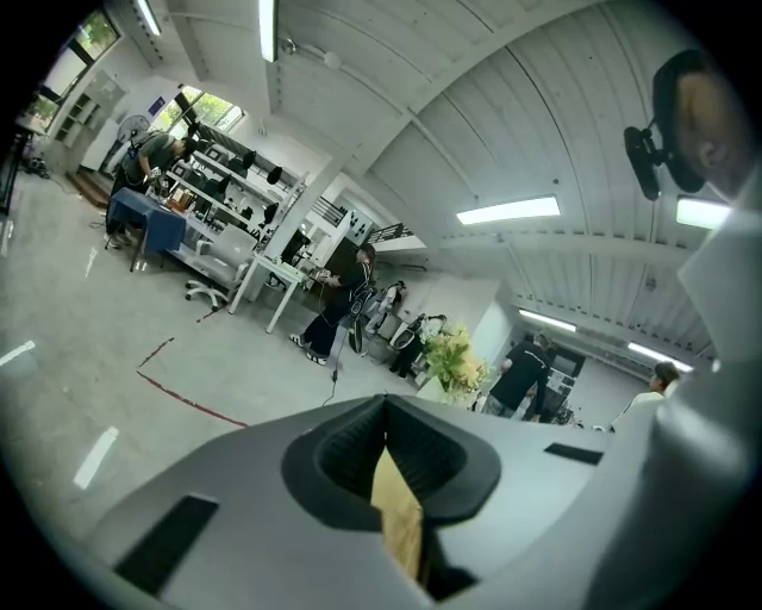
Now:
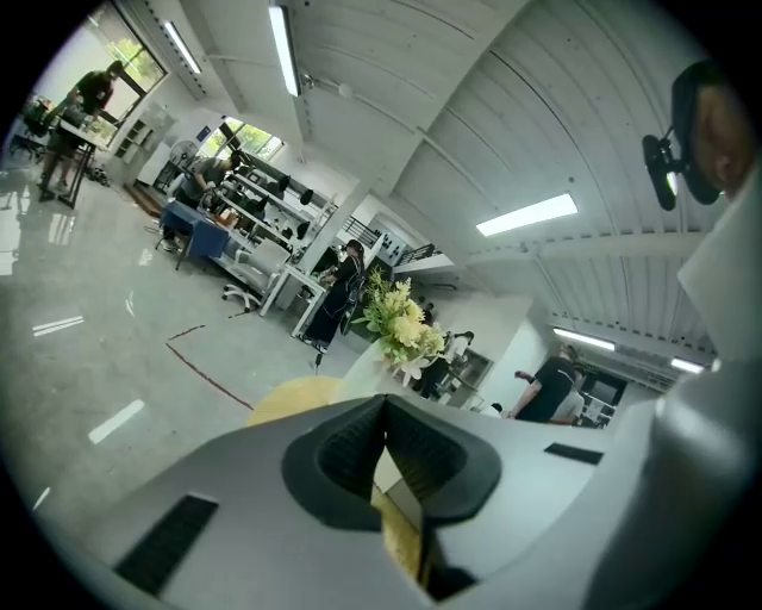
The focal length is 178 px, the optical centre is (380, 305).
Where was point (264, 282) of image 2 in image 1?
[231, 275]
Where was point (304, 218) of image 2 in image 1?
[271, 199]
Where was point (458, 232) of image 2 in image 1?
[434, 217]
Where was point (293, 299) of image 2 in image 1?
[261, 289]
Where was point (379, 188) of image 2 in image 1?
[352, 167]
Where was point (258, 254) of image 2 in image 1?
[222, 242]
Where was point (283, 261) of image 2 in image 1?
[250, 249]
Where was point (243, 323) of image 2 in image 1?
[213, 326]
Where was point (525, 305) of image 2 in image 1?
[494, 288]
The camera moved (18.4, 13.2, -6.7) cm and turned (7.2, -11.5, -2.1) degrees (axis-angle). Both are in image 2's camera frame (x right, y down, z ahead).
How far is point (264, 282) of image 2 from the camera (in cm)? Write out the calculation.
In image 1: (231, 275)
Lens distortion: too large to triangulate
Depth: about 195.4 cm
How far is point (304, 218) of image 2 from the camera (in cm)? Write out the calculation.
In image 1: (271, 199)
Lens distortion: too large to triangulate
Depth: about 228.0 cm
